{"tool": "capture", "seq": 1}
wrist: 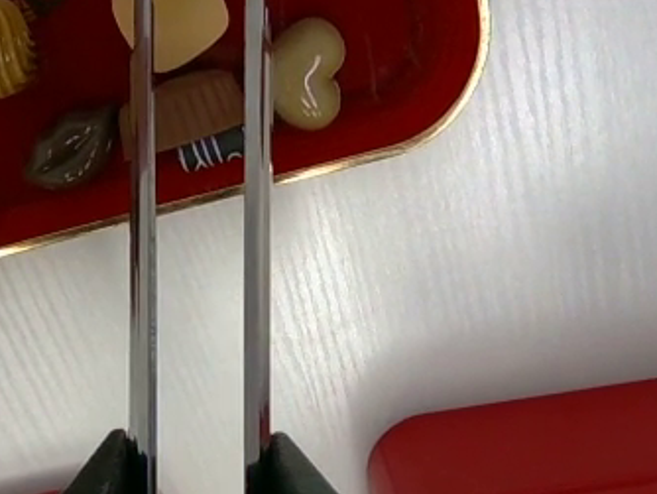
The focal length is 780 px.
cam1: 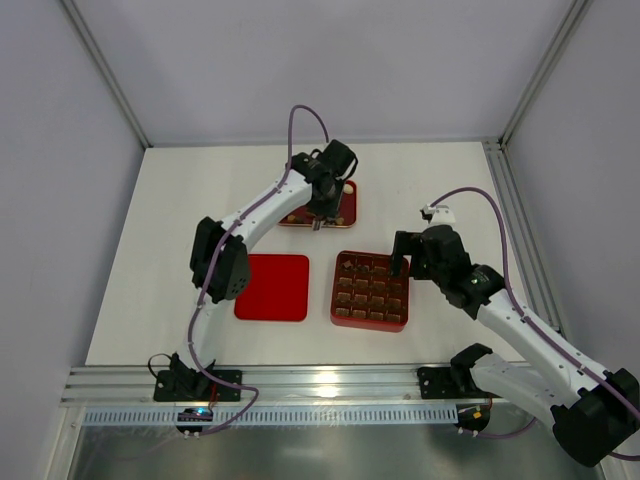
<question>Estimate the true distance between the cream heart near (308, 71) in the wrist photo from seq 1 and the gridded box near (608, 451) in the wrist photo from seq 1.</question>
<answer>Around 13.9 centimetres</answer>
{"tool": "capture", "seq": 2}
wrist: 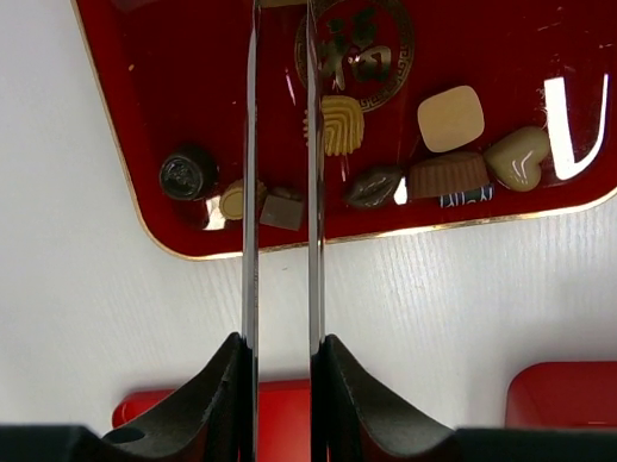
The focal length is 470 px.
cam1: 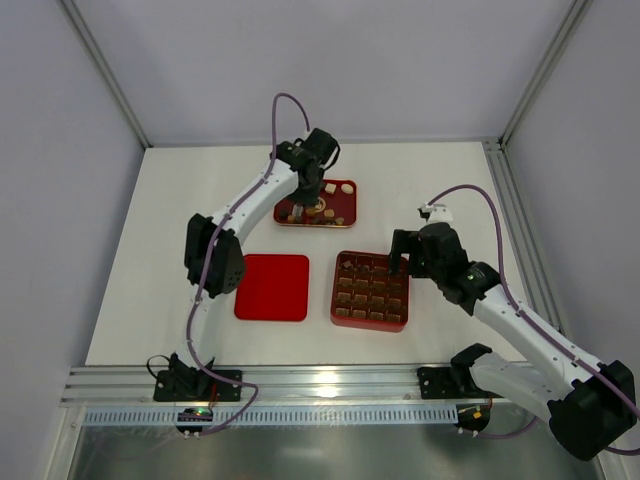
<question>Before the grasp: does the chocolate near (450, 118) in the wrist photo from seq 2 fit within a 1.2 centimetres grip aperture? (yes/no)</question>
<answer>No</answer>
